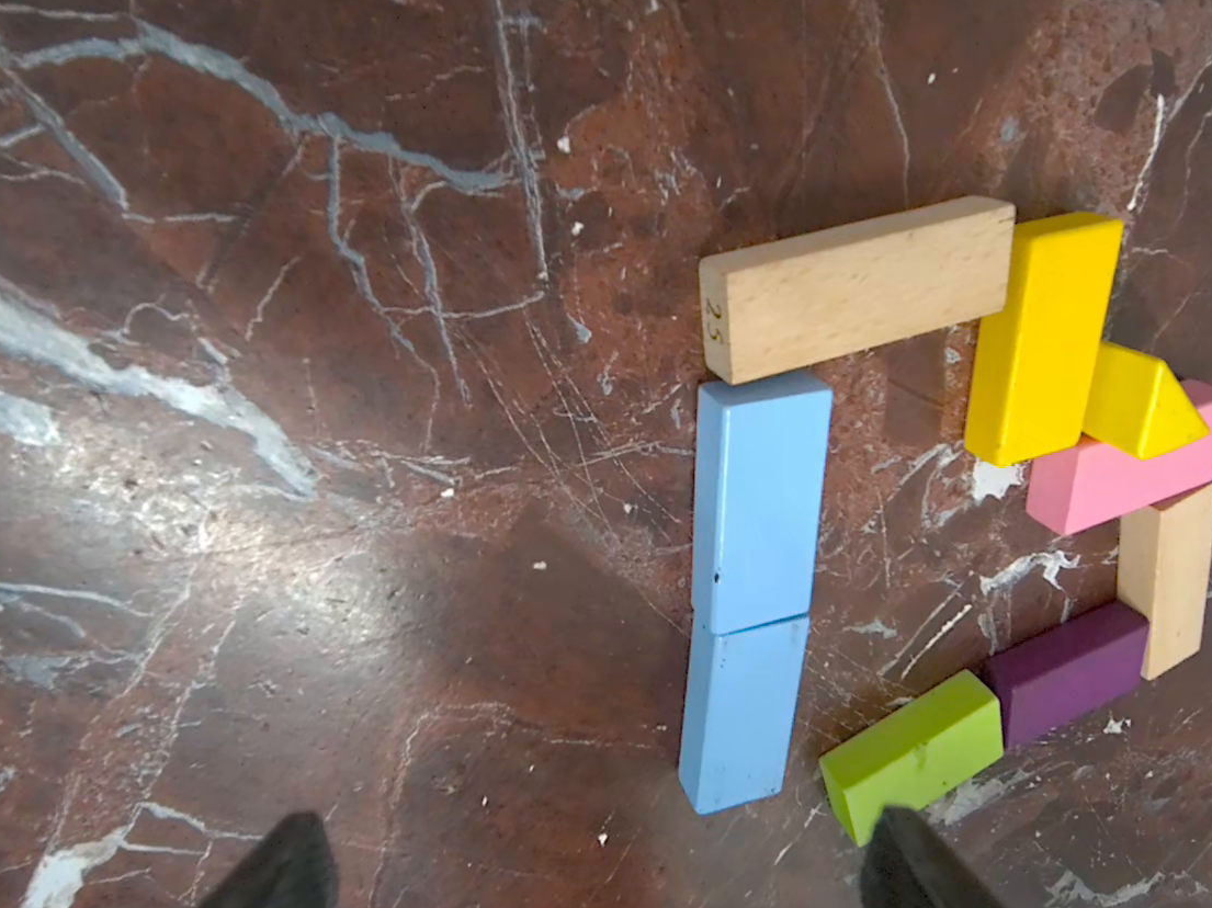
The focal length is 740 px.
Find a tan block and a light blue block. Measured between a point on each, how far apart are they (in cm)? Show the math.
Tan block: pixel (858, 291), depth ≈ 16.7 cm
Light blue block: pixel (759, 497), depth ≈ 18.0 cm
Offset across the image ≈ 4.9 cm
Depth offset = 18.0 - 16.7 = 1.3 cm
Distance = √(offset across the image² + depth offset²) = √(4.9² + 1.3²) = 5.1 cm
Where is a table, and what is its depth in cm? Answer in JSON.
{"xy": [123, 461], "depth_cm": 14.4}
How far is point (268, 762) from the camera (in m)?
0.180
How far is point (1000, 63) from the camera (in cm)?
17.4
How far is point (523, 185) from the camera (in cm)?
14.9
